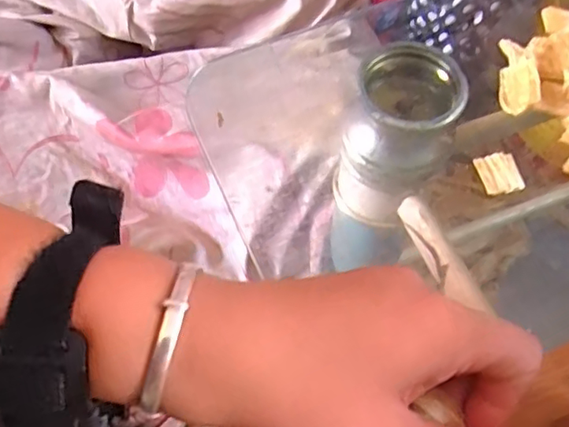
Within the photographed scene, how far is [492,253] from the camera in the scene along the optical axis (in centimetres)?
77.4

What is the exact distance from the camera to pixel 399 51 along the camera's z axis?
1.292ft

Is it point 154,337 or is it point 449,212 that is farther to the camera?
point 449,212

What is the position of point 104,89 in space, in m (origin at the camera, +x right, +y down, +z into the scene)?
(-0.219, -0.151, 0.695)

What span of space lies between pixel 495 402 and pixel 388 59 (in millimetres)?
255

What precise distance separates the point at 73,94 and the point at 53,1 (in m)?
0.213

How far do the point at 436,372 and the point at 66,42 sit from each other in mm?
714

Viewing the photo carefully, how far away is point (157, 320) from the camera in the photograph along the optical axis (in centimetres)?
18.7

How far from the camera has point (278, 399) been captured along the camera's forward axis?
0.186 metres

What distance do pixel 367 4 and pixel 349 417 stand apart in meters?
0.604

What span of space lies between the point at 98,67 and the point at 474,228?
49.5 cm

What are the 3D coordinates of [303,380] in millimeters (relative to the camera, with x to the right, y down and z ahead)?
(6, 54, 187)

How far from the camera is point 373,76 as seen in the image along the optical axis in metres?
0.405

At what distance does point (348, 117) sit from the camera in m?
0.456

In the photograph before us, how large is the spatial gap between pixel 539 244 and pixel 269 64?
0.481 meters

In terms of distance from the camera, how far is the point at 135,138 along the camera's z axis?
60.4 centimetres

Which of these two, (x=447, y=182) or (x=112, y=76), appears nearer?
(x=112, y=76)

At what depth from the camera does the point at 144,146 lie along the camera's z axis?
60.6cm

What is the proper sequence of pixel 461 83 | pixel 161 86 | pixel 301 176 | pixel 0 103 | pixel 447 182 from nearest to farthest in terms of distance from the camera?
pixel 461 83, pixel 301 176, pixel 0 103, pixel 161 86, pixel 447 182

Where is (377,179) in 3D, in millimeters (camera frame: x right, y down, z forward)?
(68, -25, 418)

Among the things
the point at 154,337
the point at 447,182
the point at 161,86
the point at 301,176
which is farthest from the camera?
the point at 447,182

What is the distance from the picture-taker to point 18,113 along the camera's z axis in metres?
0.643

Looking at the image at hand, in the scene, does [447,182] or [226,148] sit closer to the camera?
[226,148]
